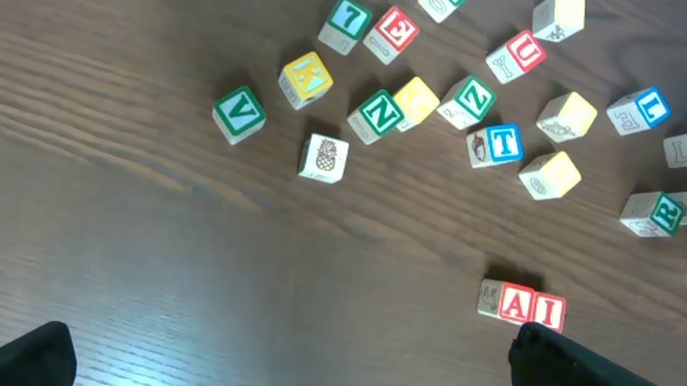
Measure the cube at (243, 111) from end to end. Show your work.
Real span: about 3.4 cm
Edges: (220, 127), (258, 102)
Span in pixels = sqrt((258 - 220)^2 + (127 - 102)^2) = 45 px
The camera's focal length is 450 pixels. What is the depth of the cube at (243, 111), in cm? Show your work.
Depth = focal length * real span / span in pixels = 450 * 3.4 / 45 = 34.0 cm
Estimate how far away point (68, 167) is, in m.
0.339
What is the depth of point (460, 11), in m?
0.413
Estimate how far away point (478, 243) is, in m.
0.392
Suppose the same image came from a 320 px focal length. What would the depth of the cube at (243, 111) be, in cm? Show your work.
Depth = focal length * real span / span in pixels = 320 * 3.4 / 45 = 24.2 cm
